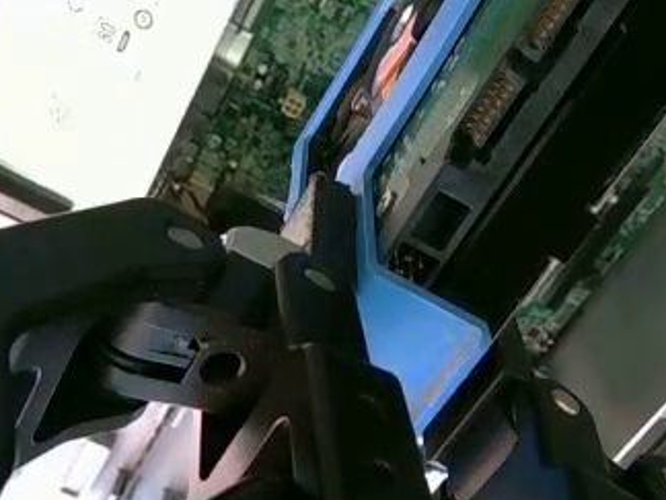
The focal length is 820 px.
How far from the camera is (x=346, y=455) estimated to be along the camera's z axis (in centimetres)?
8.3

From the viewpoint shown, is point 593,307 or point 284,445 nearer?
point 284,445

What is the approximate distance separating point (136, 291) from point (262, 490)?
0.031 m

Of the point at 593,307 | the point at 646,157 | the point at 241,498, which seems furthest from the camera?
the point at 593,307

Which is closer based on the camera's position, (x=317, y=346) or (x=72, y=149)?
(x=317, y=346)

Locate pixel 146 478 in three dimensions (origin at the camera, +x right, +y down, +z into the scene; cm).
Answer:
(-13.1, 16.1, 56.3)

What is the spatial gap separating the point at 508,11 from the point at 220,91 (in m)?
0.324

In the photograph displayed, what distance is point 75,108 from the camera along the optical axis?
11.95 inches

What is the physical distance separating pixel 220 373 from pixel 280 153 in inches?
13.80

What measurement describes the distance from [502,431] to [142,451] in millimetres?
465

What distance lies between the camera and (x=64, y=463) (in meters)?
0.556

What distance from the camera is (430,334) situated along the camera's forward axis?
132mm

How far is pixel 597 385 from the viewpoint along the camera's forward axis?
0.418 meters

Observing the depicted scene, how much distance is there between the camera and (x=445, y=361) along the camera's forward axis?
0.442ft

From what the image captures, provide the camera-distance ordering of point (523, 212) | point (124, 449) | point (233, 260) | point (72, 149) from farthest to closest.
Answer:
point (124, 449)
point (72, 149)
point (523, 212)
point (233, 260)

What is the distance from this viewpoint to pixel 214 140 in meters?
0.452

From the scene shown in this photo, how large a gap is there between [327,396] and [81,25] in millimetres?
238

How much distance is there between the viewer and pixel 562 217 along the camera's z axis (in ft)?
0.457

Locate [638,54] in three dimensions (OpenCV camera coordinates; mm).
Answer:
(47, -30, 128)

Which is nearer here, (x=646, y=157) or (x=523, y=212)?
(x=523, y=212)

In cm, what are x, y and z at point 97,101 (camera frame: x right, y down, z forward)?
(-8.6, -5.3, 30.3)

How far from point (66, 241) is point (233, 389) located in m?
0.030

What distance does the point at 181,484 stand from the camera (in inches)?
22.34
